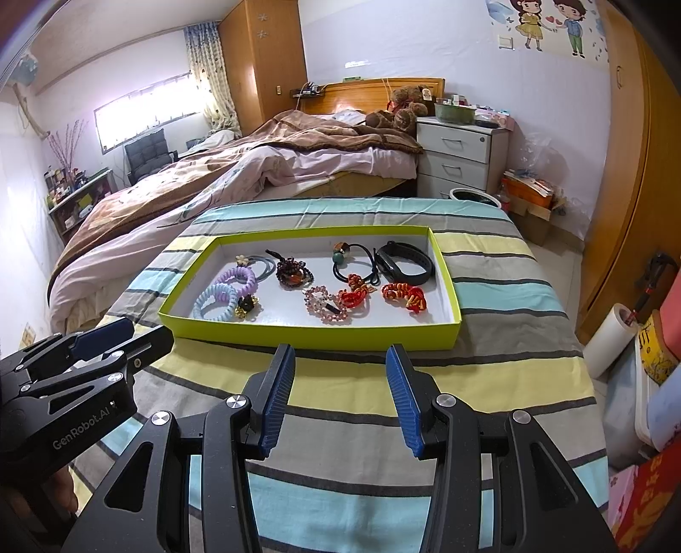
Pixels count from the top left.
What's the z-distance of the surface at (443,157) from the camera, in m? 1.105 m
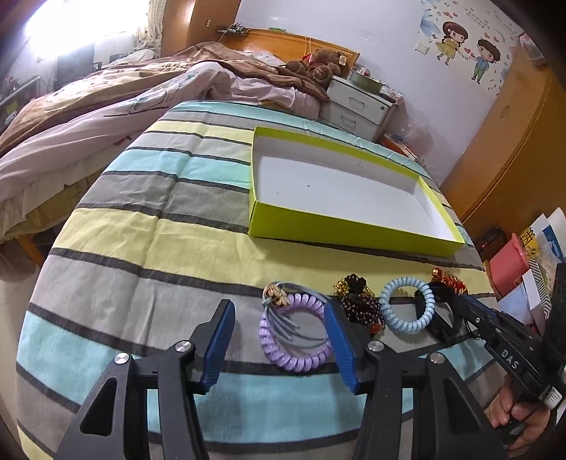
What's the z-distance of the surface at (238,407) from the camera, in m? 0.096 m
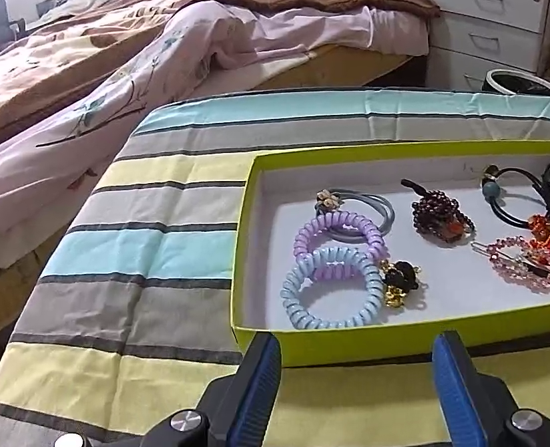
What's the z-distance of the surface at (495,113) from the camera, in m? 0.370 m
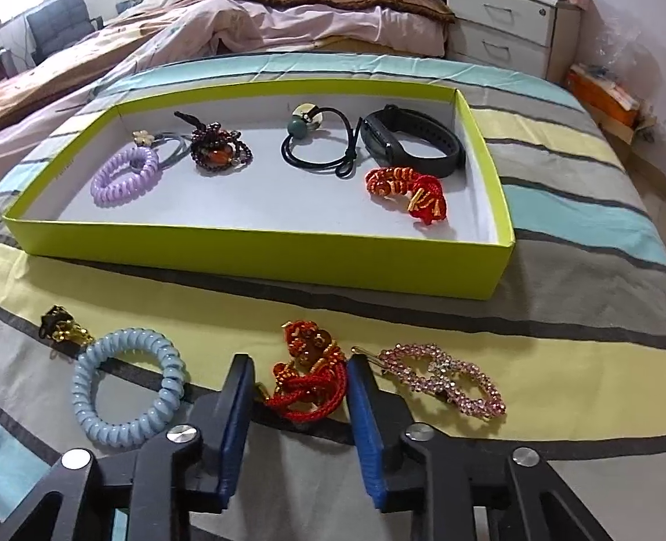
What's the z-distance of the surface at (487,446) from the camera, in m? 0.108 m
